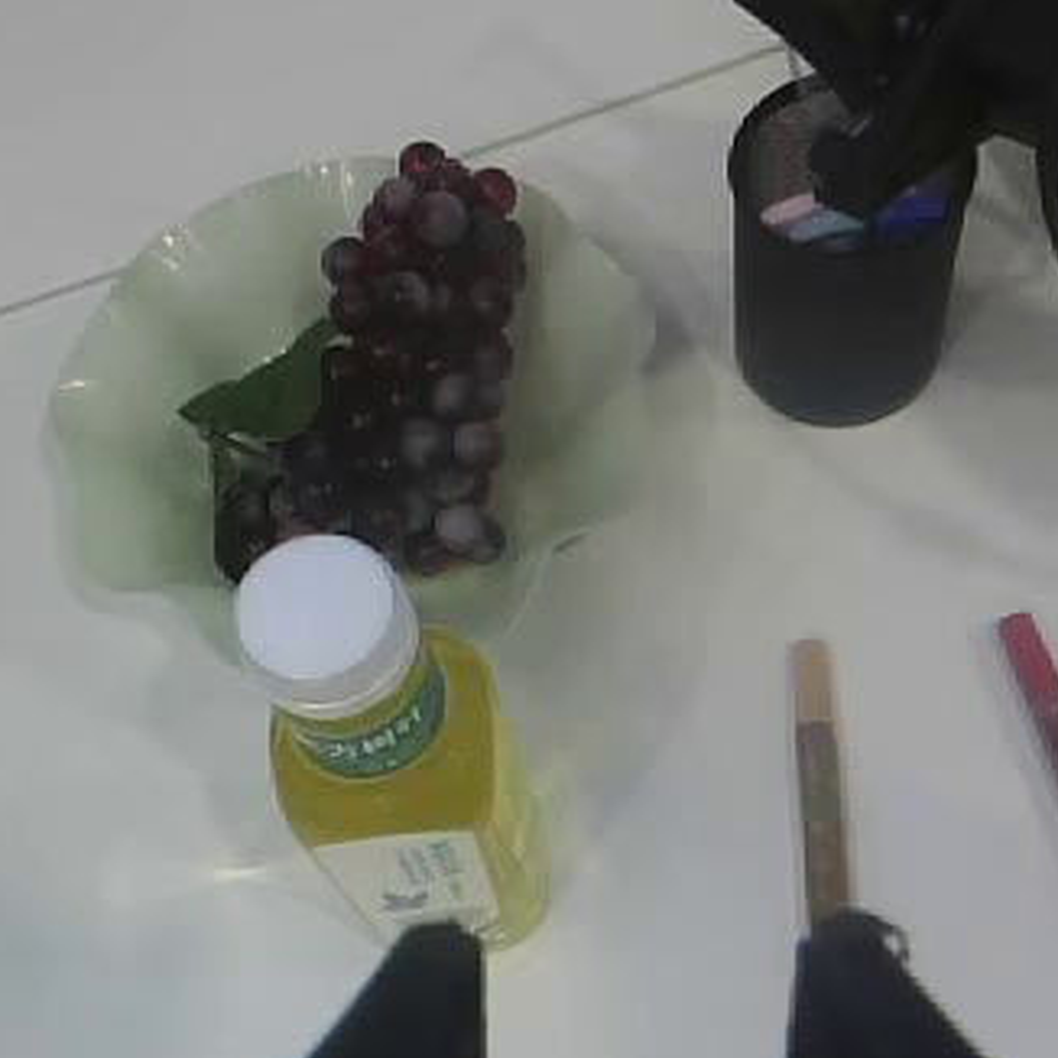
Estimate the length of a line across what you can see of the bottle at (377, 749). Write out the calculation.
Physical size ≈ 6.1 cm
Opposite edges: (276, 783), (498, 709)
Size in the image = sqrt((498 - 276)^2 + (783 - 709)^2) = 234 px
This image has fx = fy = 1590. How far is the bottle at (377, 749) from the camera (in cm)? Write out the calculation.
Depth = focal length * physical size / size in the image = 1590 * 6.1 / 234 = 41.4 cm
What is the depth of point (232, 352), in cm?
62.6
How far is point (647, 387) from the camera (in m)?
0.63
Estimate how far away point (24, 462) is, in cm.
63.6
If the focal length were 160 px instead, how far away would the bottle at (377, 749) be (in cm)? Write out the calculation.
Depth = focal length * physical size / size in the image = 160 * 6.1 / 234 = 4.2 cm
